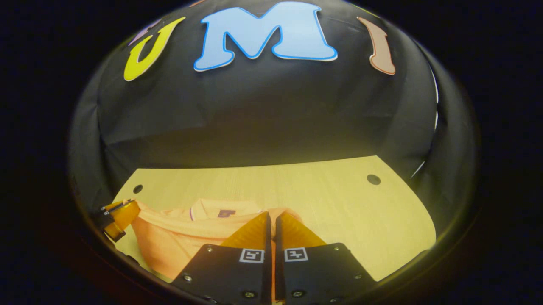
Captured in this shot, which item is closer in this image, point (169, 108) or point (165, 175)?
point (169, 108)

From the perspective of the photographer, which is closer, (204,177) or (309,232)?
(309,232)

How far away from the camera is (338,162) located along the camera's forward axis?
1.423ft

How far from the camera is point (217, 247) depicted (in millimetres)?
64

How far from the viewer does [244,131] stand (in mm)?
350

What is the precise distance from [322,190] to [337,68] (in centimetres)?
36.6

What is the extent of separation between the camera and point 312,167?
414 mm

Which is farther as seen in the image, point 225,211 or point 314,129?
point 314,129

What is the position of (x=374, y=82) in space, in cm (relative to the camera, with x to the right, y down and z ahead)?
(30.8, -25.0, 25.9)

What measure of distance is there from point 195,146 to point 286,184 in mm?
294

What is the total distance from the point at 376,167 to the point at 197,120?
1.994 feet

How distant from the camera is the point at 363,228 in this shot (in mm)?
205

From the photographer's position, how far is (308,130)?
0.362m

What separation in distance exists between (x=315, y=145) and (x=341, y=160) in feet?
0.442

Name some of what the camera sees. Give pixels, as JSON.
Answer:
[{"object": "shirt", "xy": [169, 241]}]

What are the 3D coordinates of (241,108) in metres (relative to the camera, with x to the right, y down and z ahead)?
(-0.076, -0.134, 0.309)

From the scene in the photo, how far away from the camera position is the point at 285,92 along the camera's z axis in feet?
0.960

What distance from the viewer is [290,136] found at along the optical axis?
0.370 meters
